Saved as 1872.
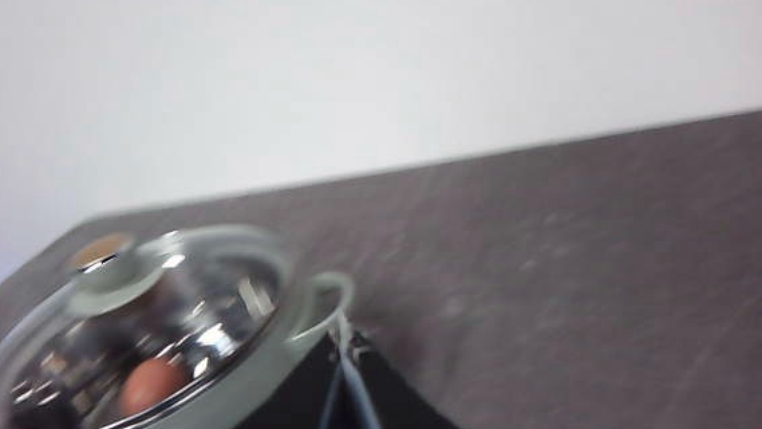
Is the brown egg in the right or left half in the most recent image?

left

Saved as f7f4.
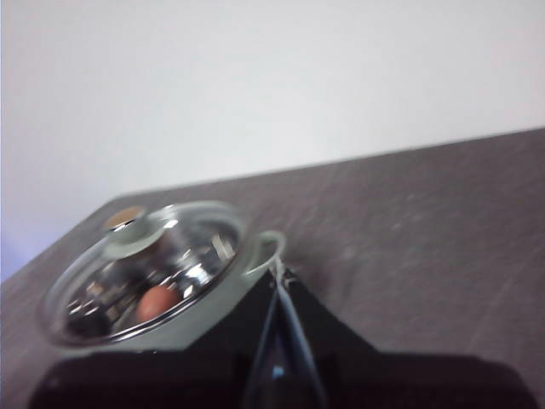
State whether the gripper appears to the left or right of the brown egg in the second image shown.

right

